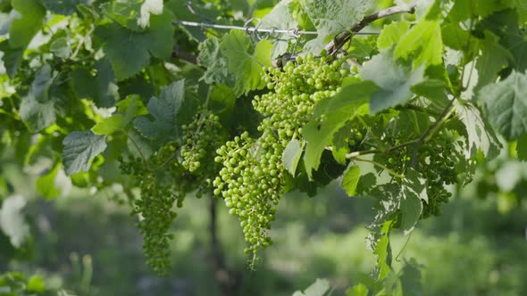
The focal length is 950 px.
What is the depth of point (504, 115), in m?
0.95
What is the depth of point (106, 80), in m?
1.46
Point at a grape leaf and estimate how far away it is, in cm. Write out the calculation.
Position in the image: (333, 119)
Endpoints: (304, 163), (365, 81)
Size in the image = √((365 - 304)² + (163 - 81)²) = 102 px
Physical size ≈ 11.0 cm
Depth = focal length · physical size / size in the image = 950 · 11.0 / 102 = 102.5 cm
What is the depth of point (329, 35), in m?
1.13
